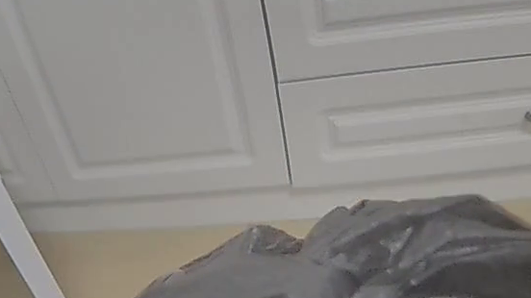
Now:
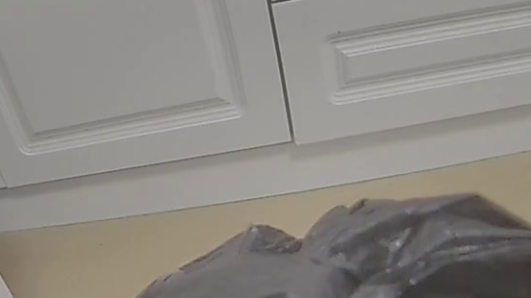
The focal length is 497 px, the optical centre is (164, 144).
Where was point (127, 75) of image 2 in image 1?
[160, 127]
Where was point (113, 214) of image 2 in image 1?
[144, 225]
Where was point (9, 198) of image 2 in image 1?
[60, 208]
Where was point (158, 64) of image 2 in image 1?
[185, 121]
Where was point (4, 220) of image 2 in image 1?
[55, 224]
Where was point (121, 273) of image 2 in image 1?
[148, 278]
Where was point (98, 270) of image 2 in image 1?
[131, 273]
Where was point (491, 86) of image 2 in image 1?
[459, 153]
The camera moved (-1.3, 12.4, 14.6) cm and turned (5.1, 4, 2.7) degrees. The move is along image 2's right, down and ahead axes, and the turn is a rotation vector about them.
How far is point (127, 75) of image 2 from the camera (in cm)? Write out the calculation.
In image 1: (160, 127)
Lens distortion: small
Without the rotation = (160, 127) rotated by (-5.1, -4, -2.7) degrees = (125, 172)
Disparity in y = 172 − 75 = 97 px
Pixels from centre = 172 − 144 = 28 px
Depth = (focal length × move down − pixels from centre × move ahead) / disparity = (497 × 12.4 − 28 × 14.6) / 97 = (6162.8 − 408.8) / 97 = 5754 / 97 = 59.3 cm
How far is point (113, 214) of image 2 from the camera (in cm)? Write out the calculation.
In image 1: (144, 225)
Lens distortion: small
Without the rotation = (144, 225) rotated by (-5.1, -4, -2.7) degrees = (113, 273)
Disparity in y = 273 − 214 = 59 px
Pixels from centre = 273 − 144 = 129 px
Depth = (focal length × move down − pixels from centre × move ahead) / disparity = (497 × 12.4 − 129 × 14.6) / 59 = (6162.8 − 1883.4) / 59 = 4279.4 / 59 = 72.5 cm
